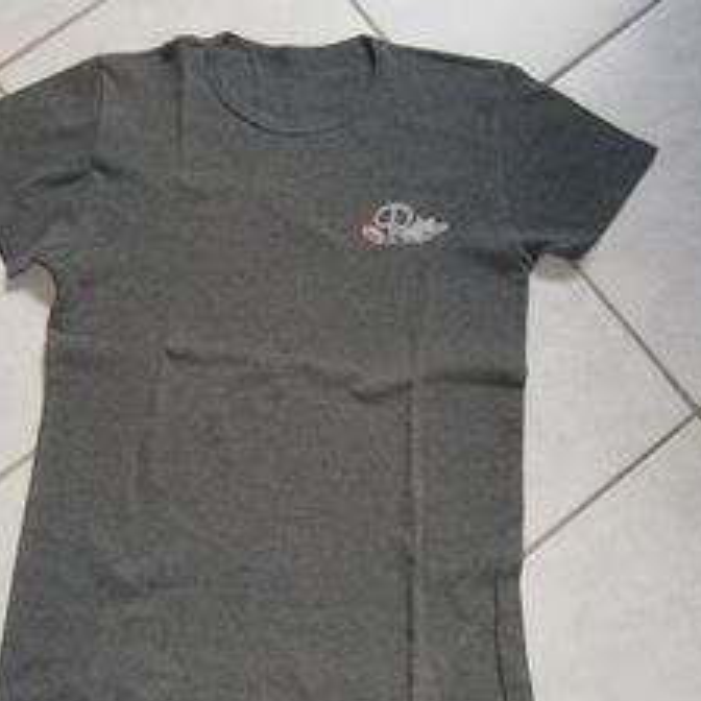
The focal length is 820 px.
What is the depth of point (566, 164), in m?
0.776
